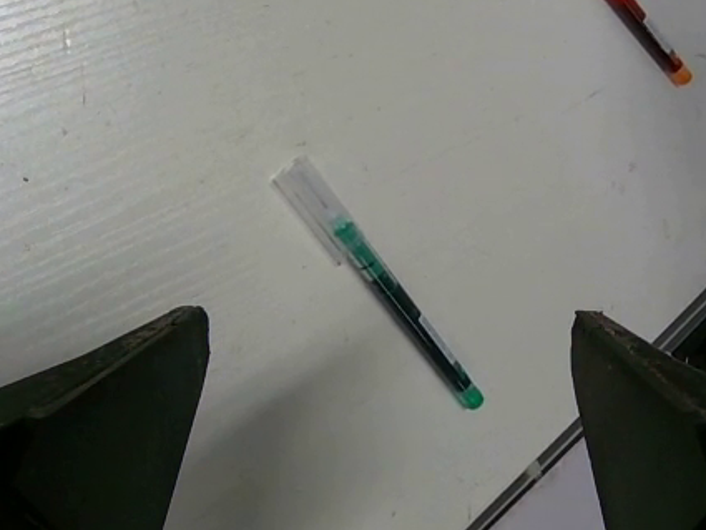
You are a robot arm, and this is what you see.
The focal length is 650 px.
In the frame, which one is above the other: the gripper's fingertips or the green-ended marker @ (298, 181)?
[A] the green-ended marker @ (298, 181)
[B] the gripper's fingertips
[A]
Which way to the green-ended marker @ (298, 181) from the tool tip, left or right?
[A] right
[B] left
[B]
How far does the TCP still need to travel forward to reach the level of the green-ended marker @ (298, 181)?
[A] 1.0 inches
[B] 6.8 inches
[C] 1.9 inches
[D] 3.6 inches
[D]
